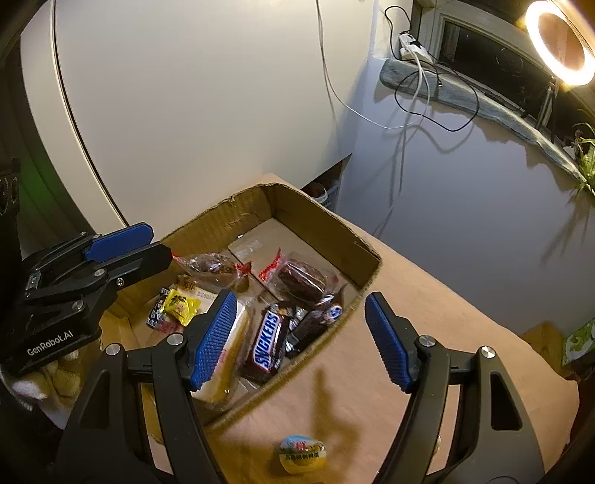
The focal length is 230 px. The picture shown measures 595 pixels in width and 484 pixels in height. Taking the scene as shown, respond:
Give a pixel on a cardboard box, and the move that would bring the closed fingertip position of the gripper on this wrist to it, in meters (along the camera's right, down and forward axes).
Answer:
[327, 223], offset (0.031, -0.049, 0.113)

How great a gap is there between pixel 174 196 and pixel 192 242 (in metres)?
0.103

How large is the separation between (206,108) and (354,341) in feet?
1.085

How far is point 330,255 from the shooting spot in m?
0.261

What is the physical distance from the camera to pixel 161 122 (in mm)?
216

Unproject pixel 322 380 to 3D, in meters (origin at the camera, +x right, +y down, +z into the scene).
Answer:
(0.024, 0.137, 0.186)

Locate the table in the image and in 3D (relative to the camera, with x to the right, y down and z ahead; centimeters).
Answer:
(428, 298), at (15.9, 7.6, 24.0)

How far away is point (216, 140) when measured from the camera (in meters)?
0.301

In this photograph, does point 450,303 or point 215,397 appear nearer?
point 215,397

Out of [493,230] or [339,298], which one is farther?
[493,230]

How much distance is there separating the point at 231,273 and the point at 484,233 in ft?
2.180

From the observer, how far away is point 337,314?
0.205 meters

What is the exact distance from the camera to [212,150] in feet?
1.002

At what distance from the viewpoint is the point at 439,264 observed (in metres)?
0.674

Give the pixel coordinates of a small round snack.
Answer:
[300,454]

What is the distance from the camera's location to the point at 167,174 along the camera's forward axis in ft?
0.871

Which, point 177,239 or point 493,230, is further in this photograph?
point 493,230

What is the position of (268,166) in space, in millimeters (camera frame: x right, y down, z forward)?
(-56, -132, 429)

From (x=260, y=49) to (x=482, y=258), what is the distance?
0.761m

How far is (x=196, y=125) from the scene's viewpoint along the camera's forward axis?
0.849ft

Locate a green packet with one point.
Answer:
(580,341)
